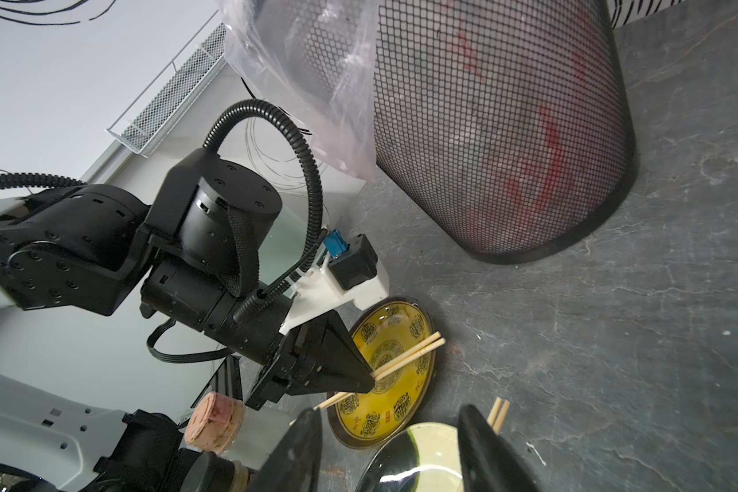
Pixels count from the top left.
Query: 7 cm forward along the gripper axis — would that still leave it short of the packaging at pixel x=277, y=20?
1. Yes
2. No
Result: 1. Yes
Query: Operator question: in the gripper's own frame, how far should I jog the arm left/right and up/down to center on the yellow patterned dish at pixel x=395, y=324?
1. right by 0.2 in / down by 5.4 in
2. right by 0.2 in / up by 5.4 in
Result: 1. right by 0.2 in / down by 5.4 in
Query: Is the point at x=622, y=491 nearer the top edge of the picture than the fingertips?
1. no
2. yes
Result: 1. no
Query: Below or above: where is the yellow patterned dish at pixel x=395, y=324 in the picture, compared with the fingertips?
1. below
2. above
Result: 2. above
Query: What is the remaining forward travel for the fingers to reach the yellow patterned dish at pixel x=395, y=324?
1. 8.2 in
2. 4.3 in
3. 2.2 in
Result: 1. 8.2 in
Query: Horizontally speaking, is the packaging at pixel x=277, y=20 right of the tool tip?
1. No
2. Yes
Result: 1. No
